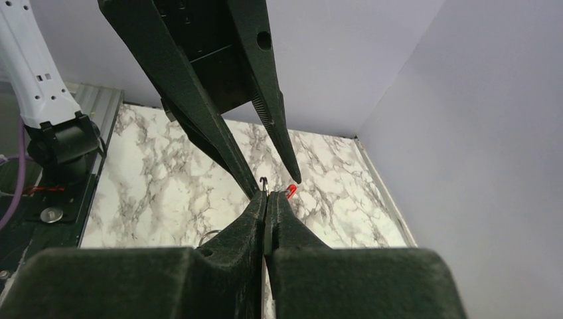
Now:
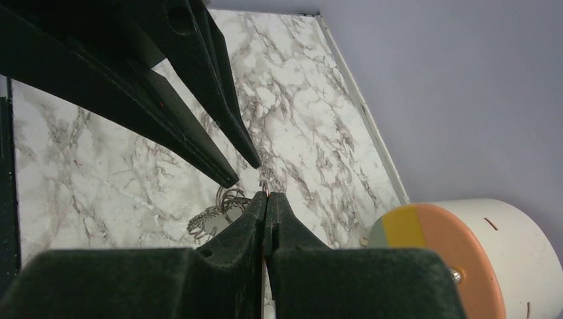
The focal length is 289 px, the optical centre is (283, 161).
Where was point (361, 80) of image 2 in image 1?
[397, 195]
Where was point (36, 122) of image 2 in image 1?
[111, 196]
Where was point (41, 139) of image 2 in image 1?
[111, 211]
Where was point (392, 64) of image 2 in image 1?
[427, 181]
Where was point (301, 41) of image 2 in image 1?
[341, 157]
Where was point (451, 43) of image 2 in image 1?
[483, 164]
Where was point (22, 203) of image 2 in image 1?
hidden
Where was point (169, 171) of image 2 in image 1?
hidden
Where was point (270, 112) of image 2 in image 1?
[311, 215]
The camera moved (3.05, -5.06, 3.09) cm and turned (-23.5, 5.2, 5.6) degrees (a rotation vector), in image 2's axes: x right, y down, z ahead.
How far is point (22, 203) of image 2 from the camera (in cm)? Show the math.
In image 1: hidden, so can't triangulate
Depth ~ 41.7 cm
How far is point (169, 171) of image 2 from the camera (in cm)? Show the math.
In image 1: hidden, so can't triangulate
Depth ~ 51.4 cm
